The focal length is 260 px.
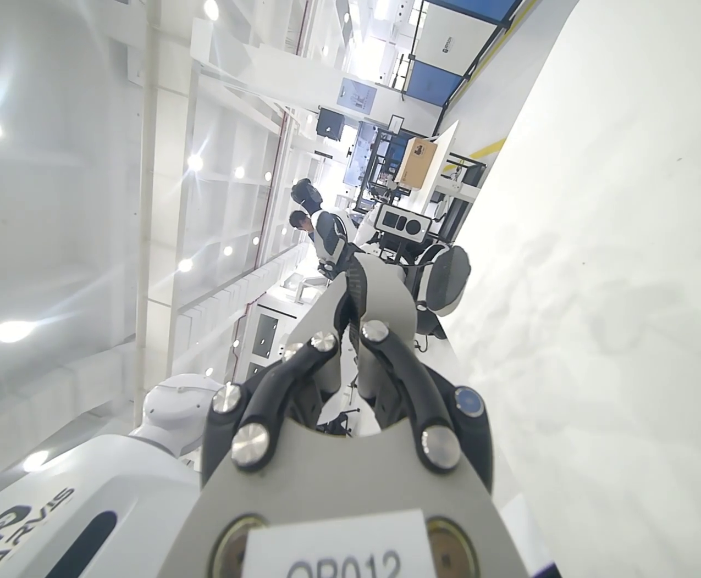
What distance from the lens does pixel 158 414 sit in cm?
43.7

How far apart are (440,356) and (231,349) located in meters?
4.958

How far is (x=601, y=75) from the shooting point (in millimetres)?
278

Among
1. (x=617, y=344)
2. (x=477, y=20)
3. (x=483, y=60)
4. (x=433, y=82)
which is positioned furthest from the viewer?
(x=433, y=82)

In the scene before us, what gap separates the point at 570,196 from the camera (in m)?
0.271

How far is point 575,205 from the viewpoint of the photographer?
0.262m

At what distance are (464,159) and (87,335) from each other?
4623 millimetres

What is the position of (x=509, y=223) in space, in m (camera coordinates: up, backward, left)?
(0.103, -0.376, -0.250)

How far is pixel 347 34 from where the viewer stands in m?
4.448

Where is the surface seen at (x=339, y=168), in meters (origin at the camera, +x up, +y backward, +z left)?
(2.592, -5.130, 0.198)

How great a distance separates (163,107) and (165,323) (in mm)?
2759

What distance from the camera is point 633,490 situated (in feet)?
0.506

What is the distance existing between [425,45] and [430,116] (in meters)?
1.304

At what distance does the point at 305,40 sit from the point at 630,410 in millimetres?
5748

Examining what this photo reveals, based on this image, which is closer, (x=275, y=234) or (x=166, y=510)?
(x=166, y=510)

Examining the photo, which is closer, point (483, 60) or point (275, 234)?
point (483, 60)

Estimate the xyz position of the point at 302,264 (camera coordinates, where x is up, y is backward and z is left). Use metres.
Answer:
(0.658, -6.286, 1.175)

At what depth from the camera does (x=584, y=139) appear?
0.277 metres

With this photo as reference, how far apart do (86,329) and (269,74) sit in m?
4.095

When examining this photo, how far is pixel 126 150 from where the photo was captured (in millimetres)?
2694

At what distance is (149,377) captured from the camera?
3869 millimetres

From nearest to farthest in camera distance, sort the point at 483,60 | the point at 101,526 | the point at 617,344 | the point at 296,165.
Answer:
the point at 617,344 → the point at 101,526 → the point at 483,60 → the point at 296,165

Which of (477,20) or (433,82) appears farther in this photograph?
(433,82)
